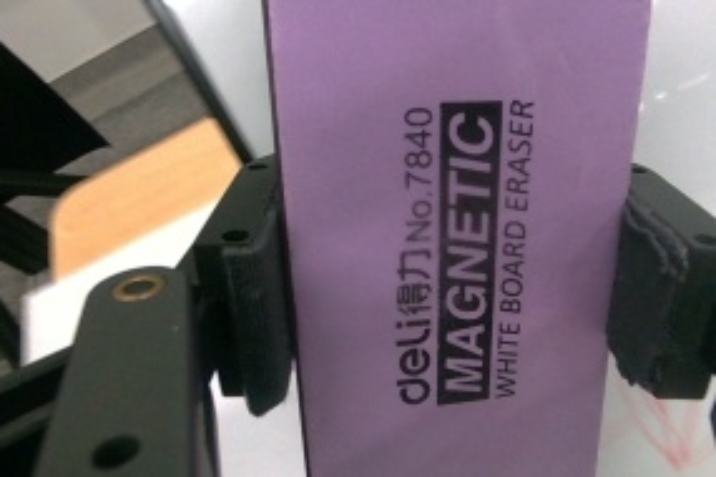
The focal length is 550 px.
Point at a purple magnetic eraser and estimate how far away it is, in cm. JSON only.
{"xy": [455, 51], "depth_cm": 8.0}
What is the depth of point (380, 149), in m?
0.083
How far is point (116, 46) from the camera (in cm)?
158.2
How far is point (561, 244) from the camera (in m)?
0.092
